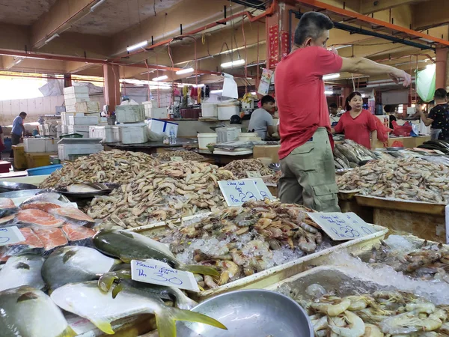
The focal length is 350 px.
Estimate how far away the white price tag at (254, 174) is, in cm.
423.4
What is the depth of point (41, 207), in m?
2.152
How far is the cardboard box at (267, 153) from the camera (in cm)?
507.8
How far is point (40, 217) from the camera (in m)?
1.923
